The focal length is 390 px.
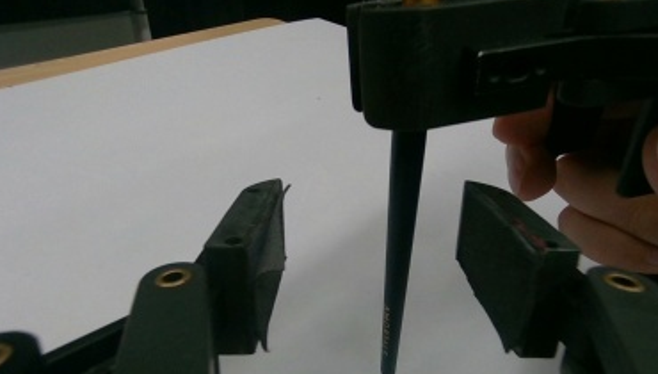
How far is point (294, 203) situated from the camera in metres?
0.24

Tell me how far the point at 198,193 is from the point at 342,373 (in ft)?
0.46

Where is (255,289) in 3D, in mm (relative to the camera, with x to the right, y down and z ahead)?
(-14, 20, 76)

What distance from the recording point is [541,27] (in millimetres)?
75

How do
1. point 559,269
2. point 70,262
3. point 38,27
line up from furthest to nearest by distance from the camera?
point 38,27 > point 70,262 > point 559,269

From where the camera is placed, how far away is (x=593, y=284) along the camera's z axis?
0.07 metres

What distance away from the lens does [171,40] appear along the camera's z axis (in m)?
0.51

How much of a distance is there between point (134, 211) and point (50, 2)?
1.55m

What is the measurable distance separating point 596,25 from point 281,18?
1466 mm

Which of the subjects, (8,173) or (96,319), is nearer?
(96,319)

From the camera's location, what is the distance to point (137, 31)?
5.222 feet

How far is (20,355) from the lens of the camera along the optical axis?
54 millimetres

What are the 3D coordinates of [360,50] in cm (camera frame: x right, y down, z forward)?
(0.6, -2.7, 7.8)

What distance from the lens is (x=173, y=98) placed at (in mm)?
337

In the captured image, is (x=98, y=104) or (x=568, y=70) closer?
(x=568, y=70)

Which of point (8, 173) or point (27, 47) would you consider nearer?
point (8, 173)

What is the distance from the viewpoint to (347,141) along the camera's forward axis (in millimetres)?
306

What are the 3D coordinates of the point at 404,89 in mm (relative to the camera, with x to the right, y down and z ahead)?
(15, -19, 75)

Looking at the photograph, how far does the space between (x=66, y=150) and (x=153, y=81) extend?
12.3cm

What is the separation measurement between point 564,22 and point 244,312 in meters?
0.09

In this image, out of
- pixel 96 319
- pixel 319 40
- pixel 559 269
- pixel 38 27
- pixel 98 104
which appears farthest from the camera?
pixel 38 27

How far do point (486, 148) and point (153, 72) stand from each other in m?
0.32

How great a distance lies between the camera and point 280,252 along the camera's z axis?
0.313 ft
